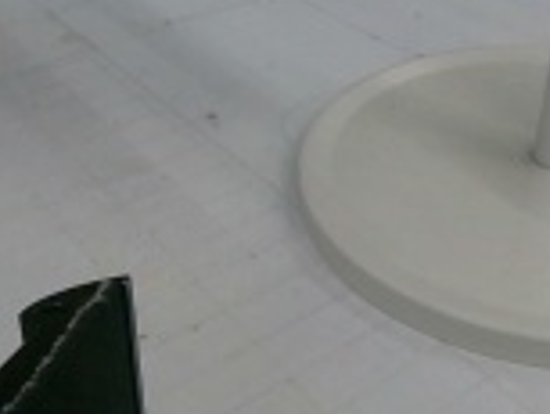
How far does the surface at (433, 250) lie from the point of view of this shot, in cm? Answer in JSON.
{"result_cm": 26.3}
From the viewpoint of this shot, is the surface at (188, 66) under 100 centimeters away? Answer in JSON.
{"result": true}
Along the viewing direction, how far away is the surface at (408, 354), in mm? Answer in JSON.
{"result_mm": 244}
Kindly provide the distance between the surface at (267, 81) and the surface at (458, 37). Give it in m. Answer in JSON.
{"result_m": 0.112}
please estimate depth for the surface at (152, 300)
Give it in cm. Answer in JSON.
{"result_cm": 27.4}
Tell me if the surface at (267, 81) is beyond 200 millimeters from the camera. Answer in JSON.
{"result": true}
